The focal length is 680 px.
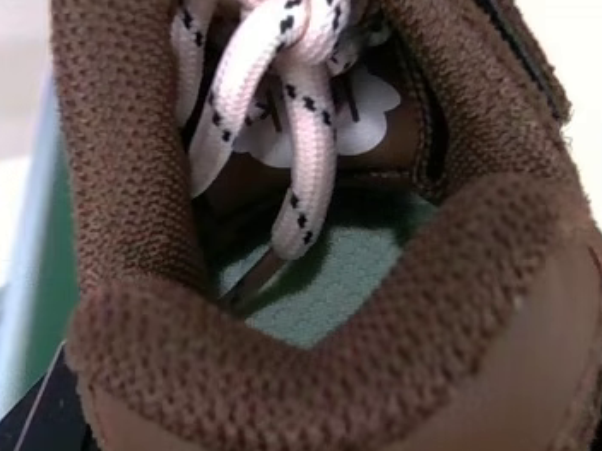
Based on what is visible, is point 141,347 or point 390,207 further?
point 390,207

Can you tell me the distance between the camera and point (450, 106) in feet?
0.236

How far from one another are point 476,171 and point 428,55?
0.042 feet

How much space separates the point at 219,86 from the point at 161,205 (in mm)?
16

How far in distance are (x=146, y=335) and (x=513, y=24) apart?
50 millimetres

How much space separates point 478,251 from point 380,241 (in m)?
0.042

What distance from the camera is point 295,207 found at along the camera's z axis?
0.086m

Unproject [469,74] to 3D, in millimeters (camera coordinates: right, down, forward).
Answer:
(17, -15, 70)

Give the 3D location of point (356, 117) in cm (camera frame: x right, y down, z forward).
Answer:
(0.7, -1.3, 8.4)

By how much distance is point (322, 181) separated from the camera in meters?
0.085

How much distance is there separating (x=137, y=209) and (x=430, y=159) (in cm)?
3.7

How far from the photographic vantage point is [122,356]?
5.4 cm

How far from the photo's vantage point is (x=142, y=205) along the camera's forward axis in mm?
64

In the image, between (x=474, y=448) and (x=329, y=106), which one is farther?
(x=329, y=106)

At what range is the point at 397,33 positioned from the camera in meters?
0.076

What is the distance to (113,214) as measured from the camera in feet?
0.209

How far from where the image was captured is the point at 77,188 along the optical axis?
6.5 centimetres

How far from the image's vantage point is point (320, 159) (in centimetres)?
8.3

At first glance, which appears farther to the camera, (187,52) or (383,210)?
(383,210)

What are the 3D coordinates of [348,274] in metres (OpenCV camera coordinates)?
(0.007, 0.007, 0.097)
